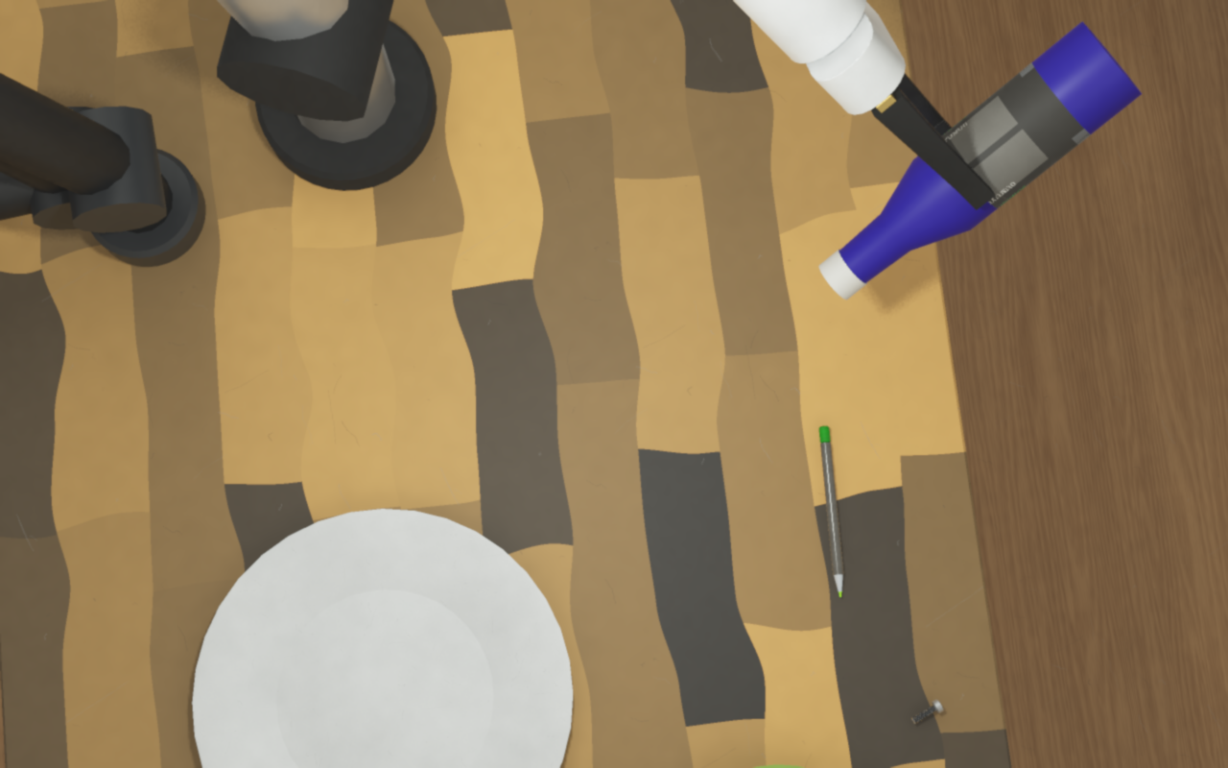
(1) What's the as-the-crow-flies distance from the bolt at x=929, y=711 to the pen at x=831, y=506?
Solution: Approx. 0.16m
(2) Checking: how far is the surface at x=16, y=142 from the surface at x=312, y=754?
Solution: Approx. 0.47m
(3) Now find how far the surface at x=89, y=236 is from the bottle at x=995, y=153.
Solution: Approx. 0.65m
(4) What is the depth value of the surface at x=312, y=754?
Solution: Approx. 1.34m
